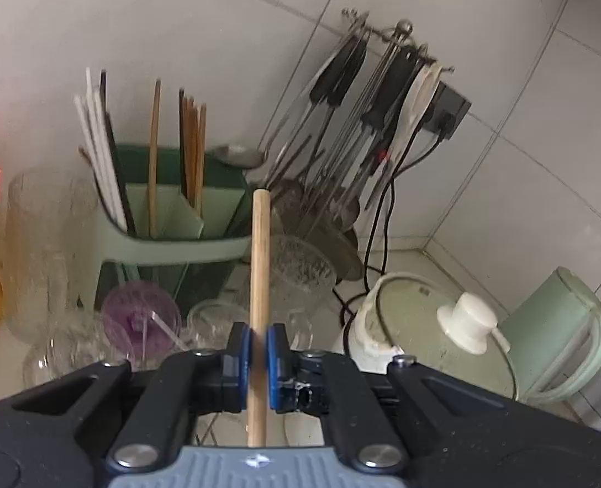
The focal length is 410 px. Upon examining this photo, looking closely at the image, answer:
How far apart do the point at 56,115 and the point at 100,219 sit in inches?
4.36

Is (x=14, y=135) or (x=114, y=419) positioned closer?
(x=114, y=419)

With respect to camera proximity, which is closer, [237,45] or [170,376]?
[170,376]

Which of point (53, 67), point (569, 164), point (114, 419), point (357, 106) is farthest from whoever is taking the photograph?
point (569, 164)

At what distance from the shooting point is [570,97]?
730 mm

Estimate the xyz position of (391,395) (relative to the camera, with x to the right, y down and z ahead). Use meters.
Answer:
(0.022, 0.035, 0.090)

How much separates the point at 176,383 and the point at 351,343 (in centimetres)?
27.4

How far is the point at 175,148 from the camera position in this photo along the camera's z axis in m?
0.40

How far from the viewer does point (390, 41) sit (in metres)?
0.39

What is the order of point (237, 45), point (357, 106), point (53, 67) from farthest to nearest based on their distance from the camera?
point (357, 106) > point (237, 45) > point (53, 67)

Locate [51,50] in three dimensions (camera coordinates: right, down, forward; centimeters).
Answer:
(-20.4, -16.3, 27.2)

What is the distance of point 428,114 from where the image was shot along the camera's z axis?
0.63m

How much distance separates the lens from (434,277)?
3.017ft

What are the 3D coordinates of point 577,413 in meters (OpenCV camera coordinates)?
(0.632, 0.377, 0.719)

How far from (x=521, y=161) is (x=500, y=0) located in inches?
15.09

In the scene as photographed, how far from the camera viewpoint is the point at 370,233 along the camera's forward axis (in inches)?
30.34

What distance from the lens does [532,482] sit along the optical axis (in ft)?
0.16

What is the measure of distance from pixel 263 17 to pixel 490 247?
74.7 centimetres

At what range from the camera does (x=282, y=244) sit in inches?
15.89

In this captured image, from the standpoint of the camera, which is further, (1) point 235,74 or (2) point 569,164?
(2) point 569,164

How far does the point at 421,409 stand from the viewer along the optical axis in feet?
0.25

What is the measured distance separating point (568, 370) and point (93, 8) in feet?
2.43

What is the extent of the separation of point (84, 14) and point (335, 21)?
275 millimetres
